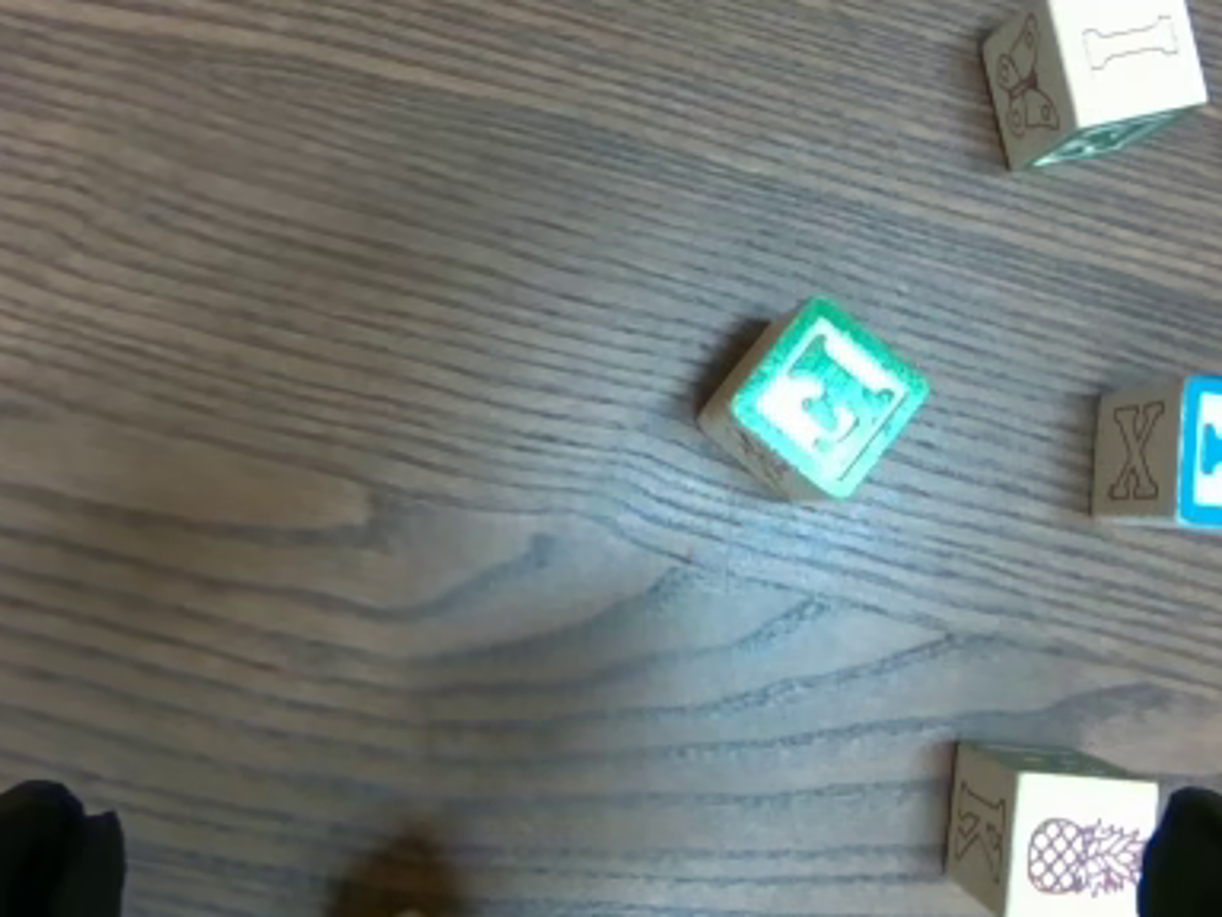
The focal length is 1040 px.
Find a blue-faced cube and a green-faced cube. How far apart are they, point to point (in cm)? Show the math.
Blue-faced cube: at (1204, 440), depth ≈ 21.0 cm
Green-faced cube: at (816, 402), depth ≈ 20.1 cm
Gap across the image ≈ 8.2 cm
Depth gap = 21.0 - 20.1 = 0.9 cm
Distance = √(gap across the image² + depth gap²) = √(8.2² + 0.9²) = 8.2 cm
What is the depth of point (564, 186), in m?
0.230
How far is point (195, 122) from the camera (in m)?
0.222
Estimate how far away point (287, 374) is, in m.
0.221
